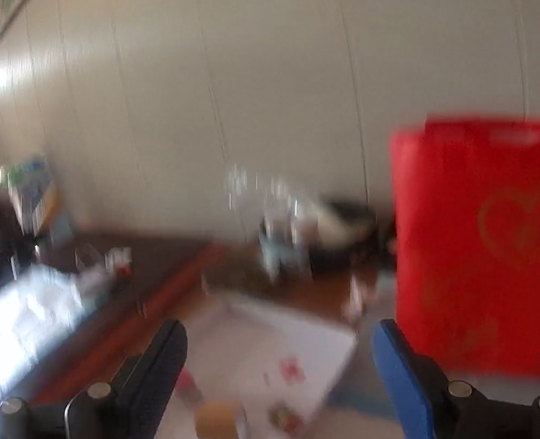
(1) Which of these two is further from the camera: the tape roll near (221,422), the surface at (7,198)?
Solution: the surface at (7,198)
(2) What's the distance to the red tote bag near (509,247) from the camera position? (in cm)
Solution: 25cm from the camera.
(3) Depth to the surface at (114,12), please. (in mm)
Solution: Depth: 898mm.
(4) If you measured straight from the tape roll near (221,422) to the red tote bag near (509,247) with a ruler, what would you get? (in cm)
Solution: It's about 34cm.
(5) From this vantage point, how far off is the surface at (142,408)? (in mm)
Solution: Close to 73mm.
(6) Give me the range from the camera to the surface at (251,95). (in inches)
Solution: It's roughly 32in from the lens.
